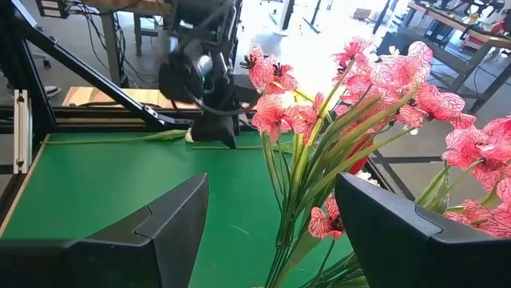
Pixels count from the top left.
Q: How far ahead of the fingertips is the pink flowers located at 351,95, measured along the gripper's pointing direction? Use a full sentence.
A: Along where the gripper points, the separation between its tips and the pink flowers located at 351,95 is 96 millimeters.
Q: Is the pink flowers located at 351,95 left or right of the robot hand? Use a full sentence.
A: The side of the gripper that the pink flowers located at 351,95 is on is the right.
